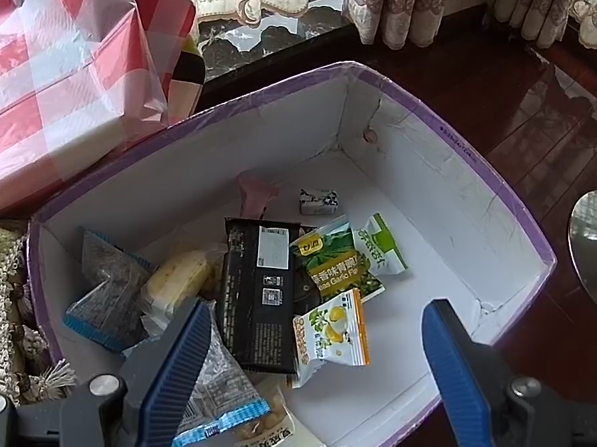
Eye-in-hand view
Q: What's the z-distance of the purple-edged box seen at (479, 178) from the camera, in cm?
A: I'd estimate 30.4 cm.
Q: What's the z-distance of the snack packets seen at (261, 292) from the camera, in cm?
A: I'd estimate 31.4 cm.
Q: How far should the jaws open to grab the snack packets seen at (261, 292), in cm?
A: Around 5.9 cm across.
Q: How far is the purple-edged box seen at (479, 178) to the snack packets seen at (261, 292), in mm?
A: Approximately 191 mm.
